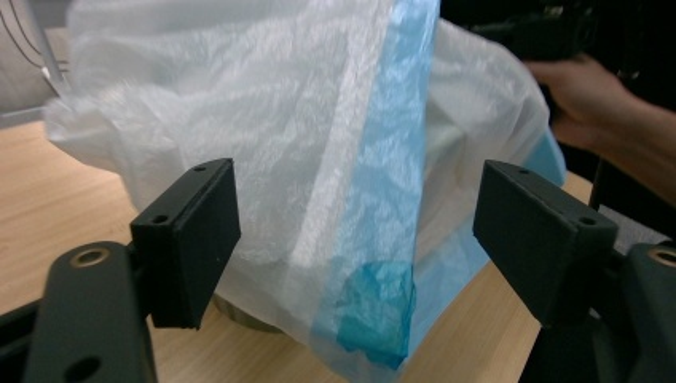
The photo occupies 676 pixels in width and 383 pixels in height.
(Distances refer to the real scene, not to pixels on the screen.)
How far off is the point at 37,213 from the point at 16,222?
0.056ft

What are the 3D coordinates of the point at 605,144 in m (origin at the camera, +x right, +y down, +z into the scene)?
(0.235, -0.040, 0.299)

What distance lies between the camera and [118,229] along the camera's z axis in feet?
1.12

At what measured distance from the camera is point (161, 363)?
256 mm

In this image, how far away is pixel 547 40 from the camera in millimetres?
280

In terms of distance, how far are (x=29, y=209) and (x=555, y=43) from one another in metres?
0.51

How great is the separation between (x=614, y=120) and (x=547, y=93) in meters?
0.06

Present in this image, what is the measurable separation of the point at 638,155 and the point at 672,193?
0.05 m

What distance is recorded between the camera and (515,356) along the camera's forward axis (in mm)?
302

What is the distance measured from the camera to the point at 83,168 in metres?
0.40

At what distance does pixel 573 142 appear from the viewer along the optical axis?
31.3 centimetres

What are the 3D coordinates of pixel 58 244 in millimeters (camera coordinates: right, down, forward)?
(-258, 50, 318)

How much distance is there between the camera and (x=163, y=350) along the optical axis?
0.866ft

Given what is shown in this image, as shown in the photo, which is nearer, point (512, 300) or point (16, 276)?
point (16, 276)

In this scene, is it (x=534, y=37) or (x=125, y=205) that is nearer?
(x=534, y=37)

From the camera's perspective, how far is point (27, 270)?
295 mm

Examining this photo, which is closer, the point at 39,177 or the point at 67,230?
the point at 67,230

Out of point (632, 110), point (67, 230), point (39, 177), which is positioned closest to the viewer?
point (632, 110)

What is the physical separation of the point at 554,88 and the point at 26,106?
6.419 feet

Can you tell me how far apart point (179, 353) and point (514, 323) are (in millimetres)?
297

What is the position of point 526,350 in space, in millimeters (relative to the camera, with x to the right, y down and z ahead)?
(171, 143, 307)

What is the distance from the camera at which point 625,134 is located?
286mm

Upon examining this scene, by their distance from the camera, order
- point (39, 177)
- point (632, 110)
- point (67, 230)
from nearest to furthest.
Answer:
point (632, 110) < point (67, 230) < point (39, 177)
